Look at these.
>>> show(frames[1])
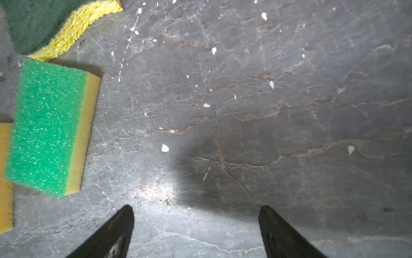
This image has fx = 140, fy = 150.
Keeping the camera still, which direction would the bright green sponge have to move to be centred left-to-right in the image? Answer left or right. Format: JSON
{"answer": "right"}
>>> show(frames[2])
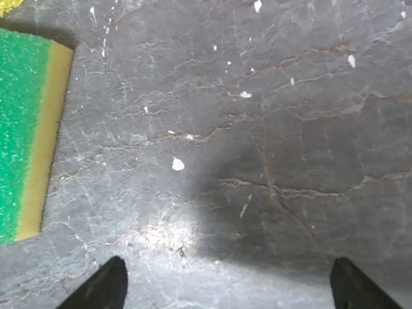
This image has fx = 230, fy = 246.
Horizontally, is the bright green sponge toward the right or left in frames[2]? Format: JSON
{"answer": "left"}
